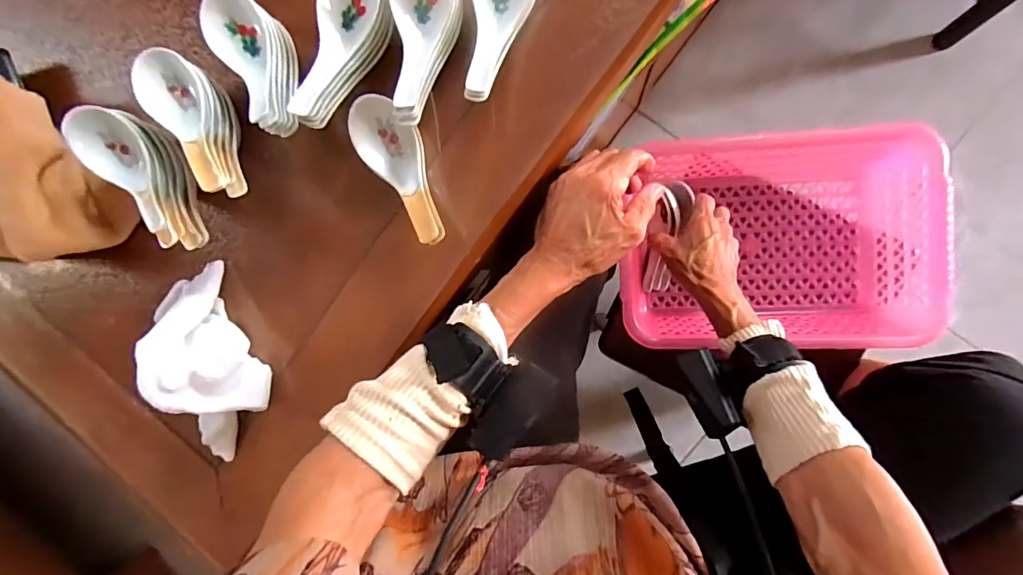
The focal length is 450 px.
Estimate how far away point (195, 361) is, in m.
0.34
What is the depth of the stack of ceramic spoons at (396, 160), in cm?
33.3
